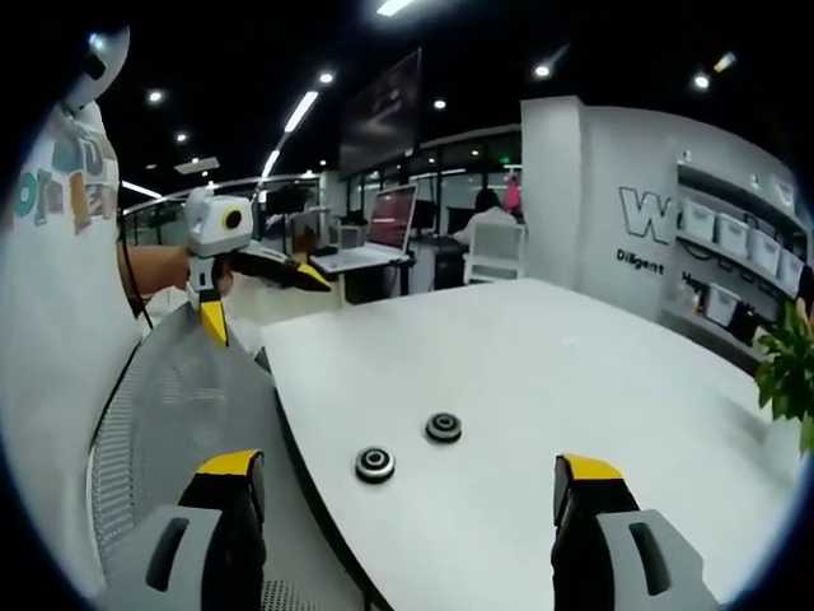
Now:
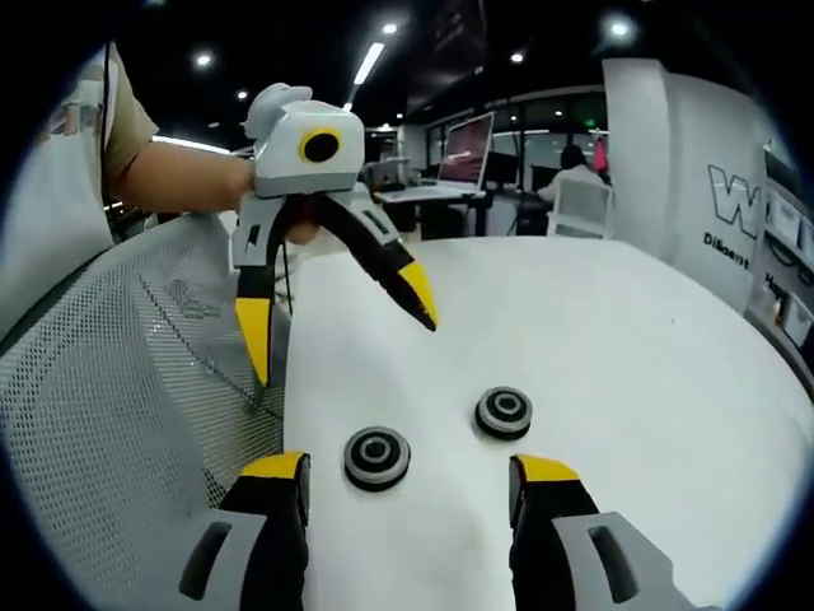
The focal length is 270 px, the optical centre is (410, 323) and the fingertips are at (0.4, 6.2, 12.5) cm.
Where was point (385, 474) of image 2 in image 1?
[383, 471]
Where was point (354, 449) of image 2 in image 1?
[362, 458]
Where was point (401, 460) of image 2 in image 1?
[390, 462]
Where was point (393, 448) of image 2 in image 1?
[385, 456]
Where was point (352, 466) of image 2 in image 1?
[362, 467]
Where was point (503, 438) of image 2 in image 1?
[446, 442]
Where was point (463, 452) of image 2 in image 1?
[425, 454]
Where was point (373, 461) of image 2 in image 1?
[374, 464]
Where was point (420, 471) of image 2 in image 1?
[402, 469]
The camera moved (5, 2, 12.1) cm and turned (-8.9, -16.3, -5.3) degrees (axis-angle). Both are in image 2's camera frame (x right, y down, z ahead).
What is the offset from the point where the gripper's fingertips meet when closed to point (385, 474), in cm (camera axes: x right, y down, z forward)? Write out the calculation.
In image 1: (383, 471)
Lens distortion: too large to triangulate
Depth ~ 14.1 cm
Right of the camera ~ -1.5 cm
Down from the camera ~ 8.9 cm
Offset = (right, down, depth) - fingertips = (-1.5, 8.9, 14.1) - (0.4, 6.2, 12.5) = (-1.9, 2.7, 1.6) cm
Between the fingers? no
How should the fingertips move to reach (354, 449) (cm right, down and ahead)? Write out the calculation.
In image 1: (362, 458)
Lens distortion: small
Corrected for the turn = (362, 458) rotated by (8.9, 16.3, 5.3) degrees = (430, 406)
Shift in x = 430 - 354 = 76 px
Pixels from centre = 430 - 410 = 20 px
Depth = (focal length * move right - pixels from centre * move ahead) / shift = (270 * 5 - 20 * 12.1) / 76 = (1350 - 242) / 76 = 1108 / 76 = 14.6 cm
Right of the camera ~ -3.4 cm
Down from the camera ~ 7.6 cm
Offset = (right, down, depth) - fingertips = (-3.4, 7.6, 14.6) - (0.4, 6.2, 12.5) = (-3.8, 1.4, 2.1) cm
Between the fingers? no
